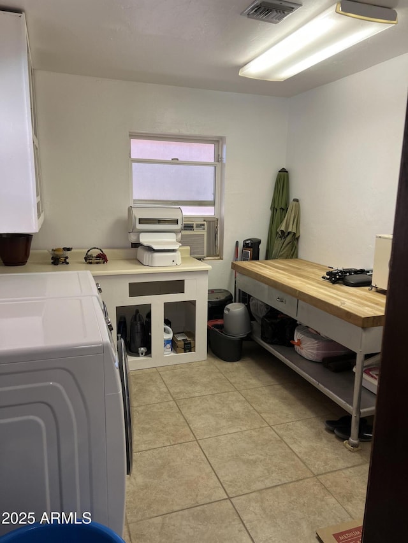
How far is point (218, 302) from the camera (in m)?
3.87
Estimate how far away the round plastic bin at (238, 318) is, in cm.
343.6
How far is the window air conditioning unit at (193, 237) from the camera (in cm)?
404.3
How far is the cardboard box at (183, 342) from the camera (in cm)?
349.2
